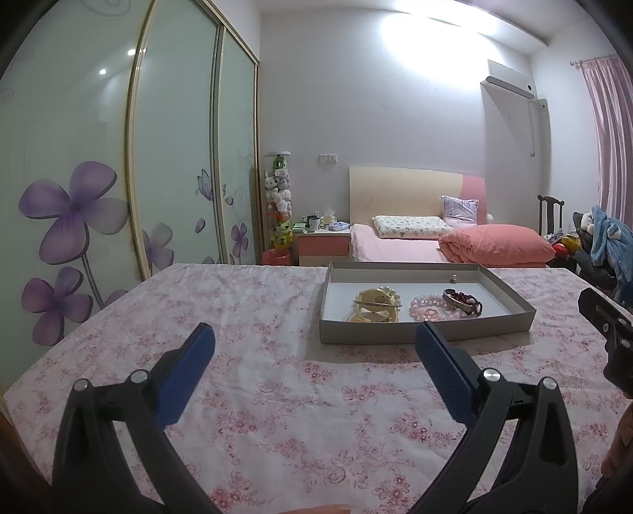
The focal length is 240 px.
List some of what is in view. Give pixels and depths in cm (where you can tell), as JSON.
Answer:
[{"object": "nightstand", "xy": [323, 245], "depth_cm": 208.5}, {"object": "shallow grey tray", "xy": [382, 333], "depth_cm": 27.4}, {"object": "floral cloth", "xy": [277, 395], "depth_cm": 21.0}, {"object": "small ring", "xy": [454, 279]}, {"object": "pink quilt", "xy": [495, 245], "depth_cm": 107.8}, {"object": "pink bead bracelet", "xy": [429, 309]}]

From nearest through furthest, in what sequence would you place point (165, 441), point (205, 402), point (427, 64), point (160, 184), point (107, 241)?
point (165, 441), point (205, 402), point (107, 241), point (160, 184), point (427, 64)

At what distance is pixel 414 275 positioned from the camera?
45.2 cm

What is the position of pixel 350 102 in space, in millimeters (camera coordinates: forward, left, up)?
(2004, -340, 1510)

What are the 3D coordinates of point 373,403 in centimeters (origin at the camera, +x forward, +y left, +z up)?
(19.8, -5.5, -13.8)

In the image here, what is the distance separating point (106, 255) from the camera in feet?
2.02

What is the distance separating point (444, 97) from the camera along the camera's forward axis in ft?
6.10

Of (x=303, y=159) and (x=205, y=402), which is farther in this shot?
(x=303, y=159)

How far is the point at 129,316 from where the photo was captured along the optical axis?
0.33 meters

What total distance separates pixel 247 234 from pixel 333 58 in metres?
2.00

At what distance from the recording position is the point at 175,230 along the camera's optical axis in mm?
1100

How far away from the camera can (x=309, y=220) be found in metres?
2.17

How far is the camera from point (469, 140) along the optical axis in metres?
1.97

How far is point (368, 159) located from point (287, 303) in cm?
212.2

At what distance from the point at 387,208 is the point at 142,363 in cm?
226.7

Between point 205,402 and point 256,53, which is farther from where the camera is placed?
point 256,53

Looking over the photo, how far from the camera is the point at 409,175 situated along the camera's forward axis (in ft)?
6.93

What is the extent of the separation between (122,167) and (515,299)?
1.19m
